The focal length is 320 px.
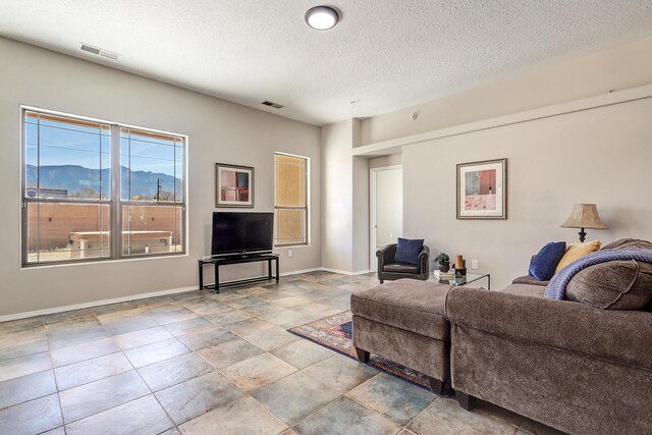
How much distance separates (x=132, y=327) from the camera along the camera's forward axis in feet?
10.8

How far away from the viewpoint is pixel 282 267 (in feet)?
20.1

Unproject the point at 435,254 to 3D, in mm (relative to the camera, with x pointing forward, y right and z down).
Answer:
(5145, 1751, 586)

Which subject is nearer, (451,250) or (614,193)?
(614,193)

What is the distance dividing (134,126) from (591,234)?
5.93m

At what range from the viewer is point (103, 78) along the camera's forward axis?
161 inches

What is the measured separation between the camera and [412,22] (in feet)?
10.3

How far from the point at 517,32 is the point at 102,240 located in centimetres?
545

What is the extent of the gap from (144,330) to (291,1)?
3408 mm

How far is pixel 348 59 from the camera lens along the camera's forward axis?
389cm

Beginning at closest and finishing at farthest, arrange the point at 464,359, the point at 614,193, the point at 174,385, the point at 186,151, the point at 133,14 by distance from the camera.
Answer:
1. the point at 464,359
2. the point at 174,385
3. the point at 133,14
4. the point at 614,193
5. the point at 186,151

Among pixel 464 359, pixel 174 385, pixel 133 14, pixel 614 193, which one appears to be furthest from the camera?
pixel 614 193

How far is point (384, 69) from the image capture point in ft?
13.7

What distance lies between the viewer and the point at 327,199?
262 inches

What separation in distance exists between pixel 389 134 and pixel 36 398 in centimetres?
554

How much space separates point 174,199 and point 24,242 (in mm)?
1738

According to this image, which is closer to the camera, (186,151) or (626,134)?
(626,134)

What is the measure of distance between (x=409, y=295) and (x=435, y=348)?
40cm

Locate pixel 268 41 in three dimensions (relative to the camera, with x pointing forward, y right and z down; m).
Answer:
(3.49, -0.62, -1.91)

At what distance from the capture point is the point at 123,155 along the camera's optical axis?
438 centimetres

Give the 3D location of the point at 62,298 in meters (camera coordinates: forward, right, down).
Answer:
(3.84, -3.14, 0.97)

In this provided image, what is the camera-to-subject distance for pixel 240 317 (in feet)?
11.8
